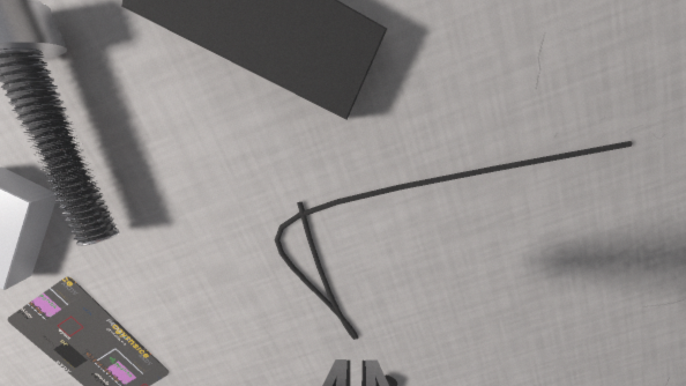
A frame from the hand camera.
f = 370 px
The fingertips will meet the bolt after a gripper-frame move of 139 mm left, 87 mm up and 69 mm forward.
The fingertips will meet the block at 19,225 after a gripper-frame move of 172 mm left, 33 mm up and 74 mm forward.
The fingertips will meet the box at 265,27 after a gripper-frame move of 39 mm left, 121 mm up and 76 mm forward.
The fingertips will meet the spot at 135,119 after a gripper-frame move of 114 mm left, 83 mm up and 95 mm forward.
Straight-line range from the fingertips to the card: 202 mm.
